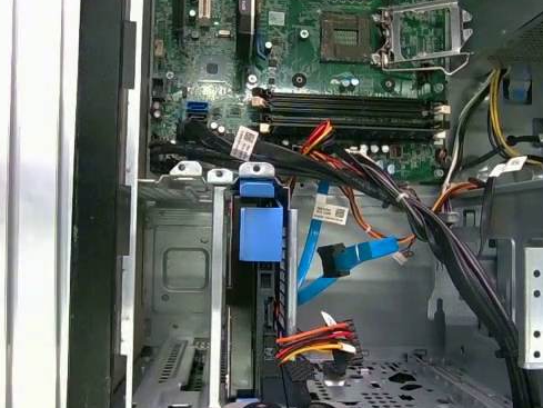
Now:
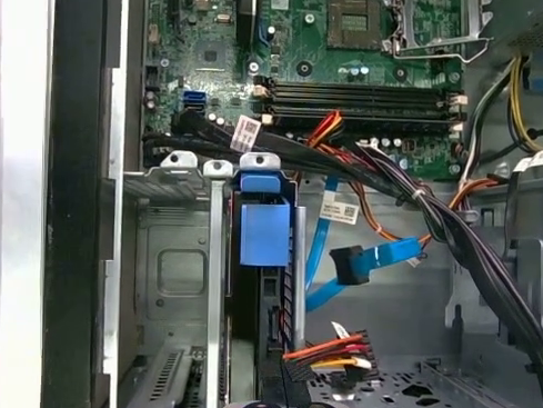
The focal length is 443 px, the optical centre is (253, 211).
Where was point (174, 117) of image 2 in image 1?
[179, 126]
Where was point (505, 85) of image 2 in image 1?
[486, 95]
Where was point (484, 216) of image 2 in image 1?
[466, 217]
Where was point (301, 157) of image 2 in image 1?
[295, 164]
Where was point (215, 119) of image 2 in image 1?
[217, 127]
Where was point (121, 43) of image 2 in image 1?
[136, 68]
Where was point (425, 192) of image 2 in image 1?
[409, 195]
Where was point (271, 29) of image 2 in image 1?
[268, 44]
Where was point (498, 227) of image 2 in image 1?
[477, 227]
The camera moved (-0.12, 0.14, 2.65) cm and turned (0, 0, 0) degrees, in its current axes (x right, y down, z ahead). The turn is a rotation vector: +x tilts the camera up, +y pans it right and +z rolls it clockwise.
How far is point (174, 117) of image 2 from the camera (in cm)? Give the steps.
Match in image 1: (179, 126)
Lens distortion: small
With the camera's turn undone = (179, 126) rotated by (0, 0, 0) degrees = (179, 126)
Shift in y = 126 - 117 = 9 px, too small to triangulate
Depth by eye ≈ 29.6 cm
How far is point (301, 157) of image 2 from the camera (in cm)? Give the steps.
Match in image 1: (295, 164)
Lens distortion: small
With the camera's turn undone = (295, 164) rotated by (0, 0, 0) degrees = (295, 164)
Shift in y = 164 - 157 = 7 px, too small to triangulate
Depth by eye ≈ 26.1 cm
